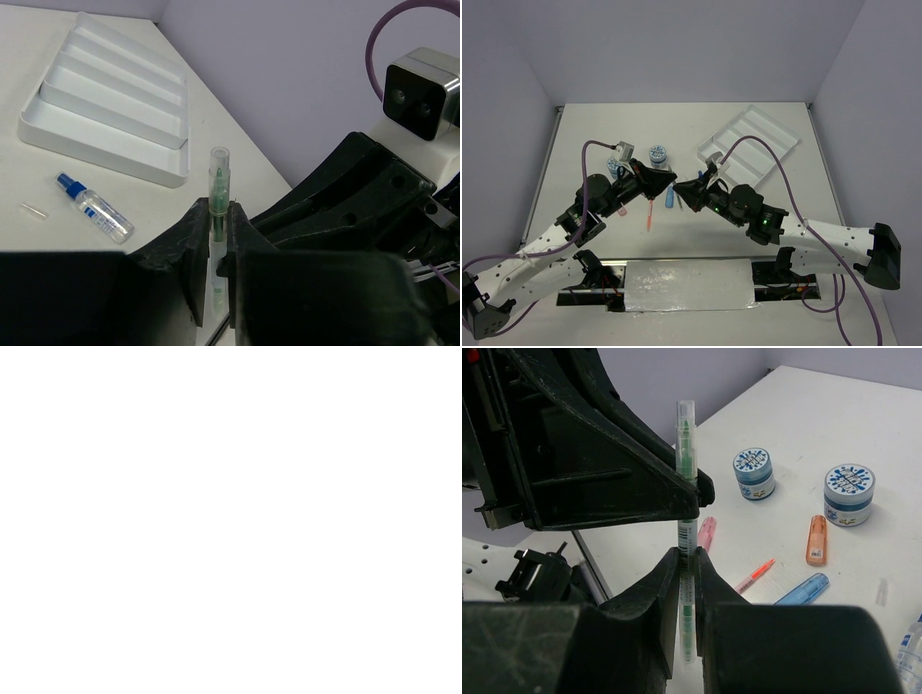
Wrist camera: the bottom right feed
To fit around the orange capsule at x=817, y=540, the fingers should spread 2.6 cm.
